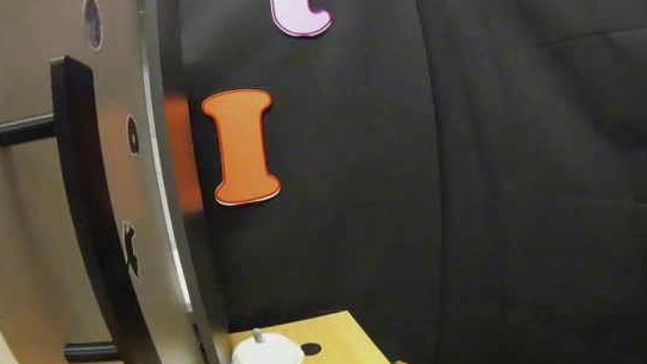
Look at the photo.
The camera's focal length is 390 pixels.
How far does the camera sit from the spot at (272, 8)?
103.8 cm from the camera.
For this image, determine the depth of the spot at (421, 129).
115.9 cm from the camera.
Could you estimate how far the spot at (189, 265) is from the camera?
It's about 47.3 cm away.
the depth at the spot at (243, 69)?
Somewhere near 103.1 cm.
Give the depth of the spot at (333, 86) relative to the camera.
Somewhere near 110.2 cm.
